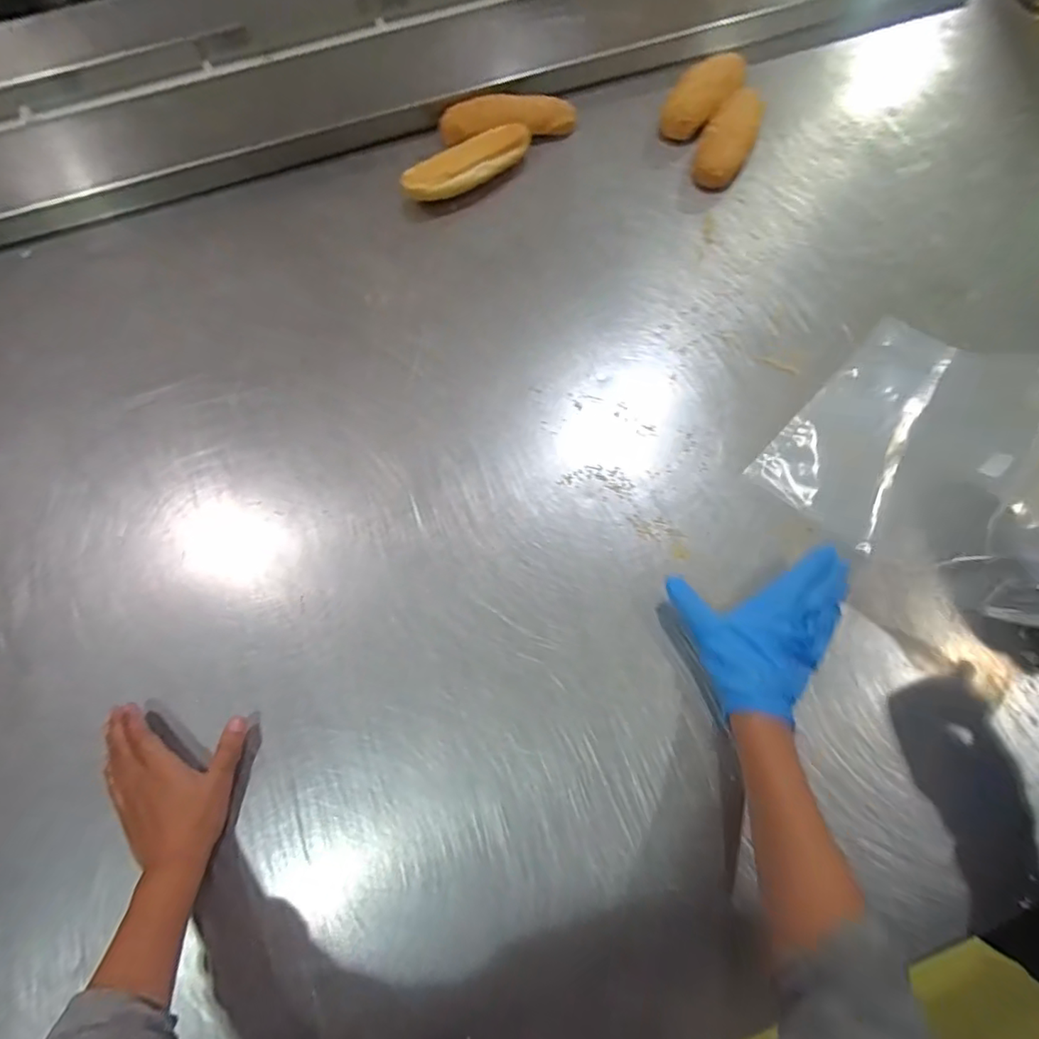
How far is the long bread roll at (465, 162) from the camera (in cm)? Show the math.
Edges: (404, 194), (531, 136)
Real span ~ 18.1 cm
Span in the image = sqrt((531 - 404)**2 + (194 - 136)**2) = 140 px
Focal length ~ 560 px
Distance from the camera = focal length * real span / span in the image = 560 * 18.1 / 140 = 72.4 cm
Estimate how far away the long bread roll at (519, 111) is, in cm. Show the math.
Edges: (438, 122), (576, 111)
Real span ~ 18.4 cm
Span in the image = sqrt((576 - 438)**2 + (122 - 111)**2) = 138 px
Distance from the camera = focal length * real span / span in the image = 560 * 18.4 / 138 = 74.7 cm
